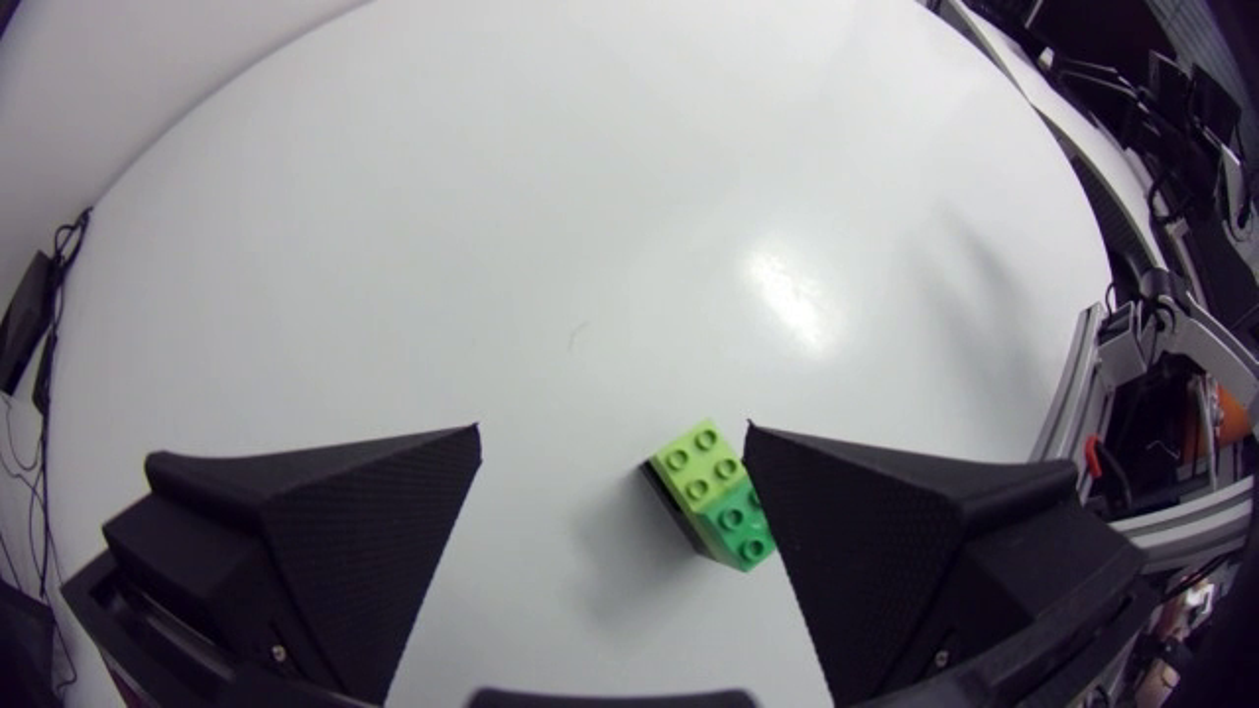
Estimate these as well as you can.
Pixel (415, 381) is 0.0 cm above the work surface.
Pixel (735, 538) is 6.6 cm above the work surface.
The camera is 25.1 cm above the work surface.
